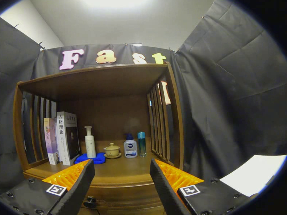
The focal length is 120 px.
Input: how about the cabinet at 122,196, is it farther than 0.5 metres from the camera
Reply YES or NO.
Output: NO
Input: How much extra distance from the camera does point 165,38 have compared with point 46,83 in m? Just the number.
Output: 2.132
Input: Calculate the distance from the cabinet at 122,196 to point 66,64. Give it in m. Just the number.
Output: 1.498
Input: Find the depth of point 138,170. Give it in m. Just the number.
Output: 0.362
